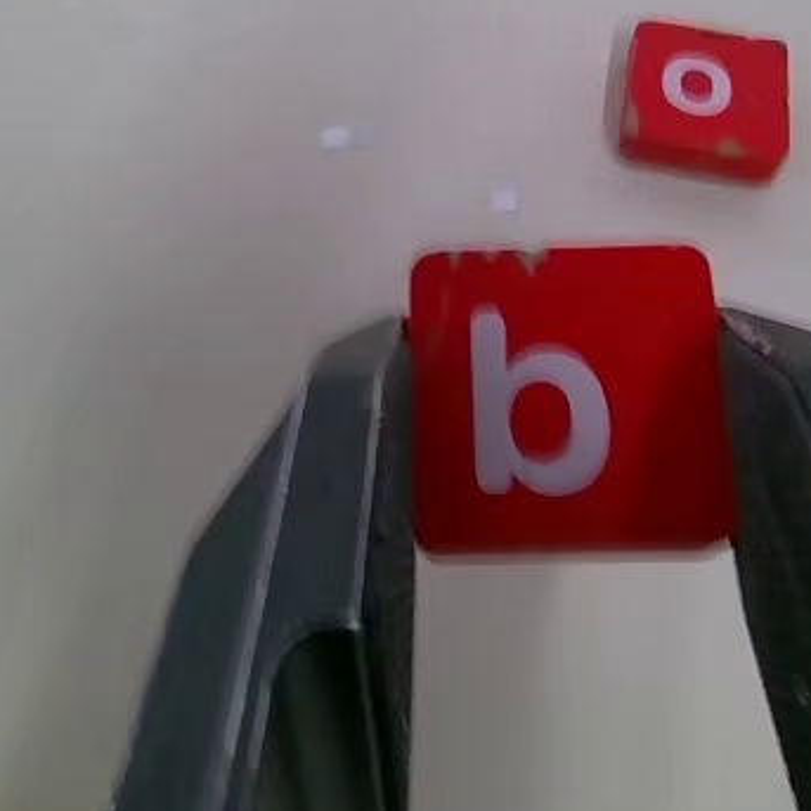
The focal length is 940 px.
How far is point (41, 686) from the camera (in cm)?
12.2
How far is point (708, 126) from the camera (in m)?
0.164
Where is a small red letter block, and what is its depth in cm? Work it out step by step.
Pixel: (568, 396)
Edges: (566, 248), (576, 548)
Apparent size = √((576 − 566)² + (548 − 248)²) = 300 px
Physical size ≈ 3.1 cm
Depth = focal length × physical size / apparent size = 940 × 3.1 / 300 = 9.7 cm
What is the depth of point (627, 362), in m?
0.096
